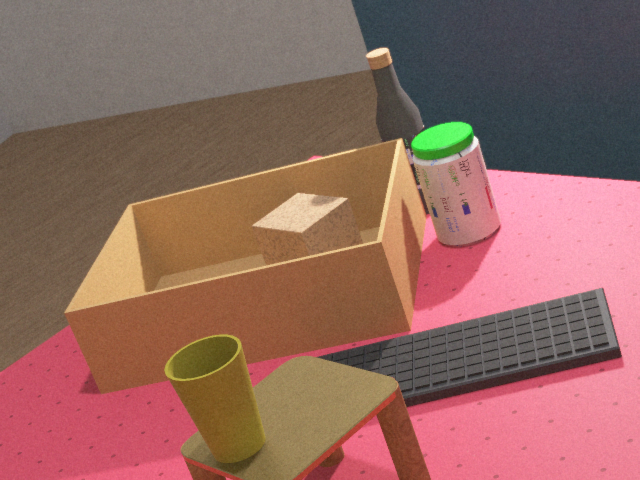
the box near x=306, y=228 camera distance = 1.65 meters.
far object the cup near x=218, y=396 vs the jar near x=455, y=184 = The jar.
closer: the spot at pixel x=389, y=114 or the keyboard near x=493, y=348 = The keyboard near x=493, y=348.
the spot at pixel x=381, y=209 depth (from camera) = 1.79 meters.
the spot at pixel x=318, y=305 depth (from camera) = 1.53 meters.
